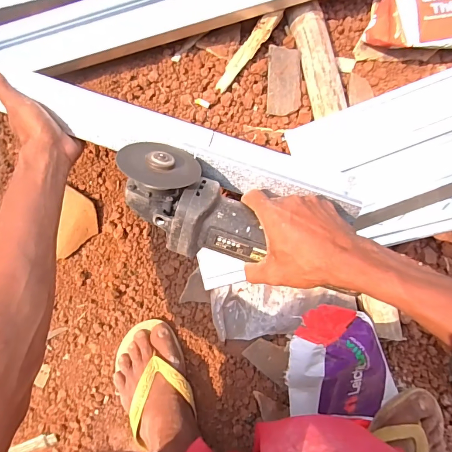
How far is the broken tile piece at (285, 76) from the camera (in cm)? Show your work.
Edge pixels: (283, 46), (281, 116)
Physical size ≈ 10.6 cm
Apparent size = √((283 - 281)² + (116 - 46)²) = 70 px
Focal length ≈ 340 px
Depth = focal length × physical size / apparent size = 340 × 10.6 / 70 = 51.5 cm
